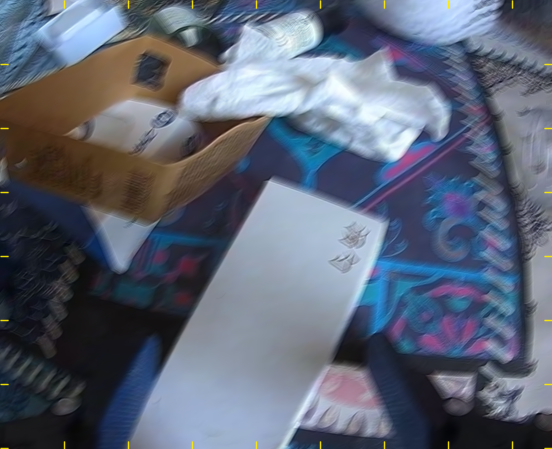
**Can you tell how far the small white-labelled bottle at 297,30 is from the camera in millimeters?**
It's about 165 mm away.

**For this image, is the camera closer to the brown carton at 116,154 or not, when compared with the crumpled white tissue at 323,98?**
Yes

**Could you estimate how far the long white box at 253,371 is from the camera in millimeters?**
Its depth is about 95 mm.

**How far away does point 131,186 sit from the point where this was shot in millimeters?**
Roughly 99 mm.

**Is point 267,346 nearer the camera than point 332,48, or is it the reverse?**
The closer one is point 267,346.

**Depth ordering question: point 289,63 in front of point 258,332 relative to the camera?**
No

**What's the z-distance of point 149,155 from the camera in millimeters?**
Roughly 120 mm.

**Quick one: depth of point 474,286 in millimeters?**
Maybe 113 mm.

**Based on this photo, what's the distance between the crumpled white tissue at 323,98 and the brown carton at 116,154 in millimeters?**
That's roughly 72 mm.

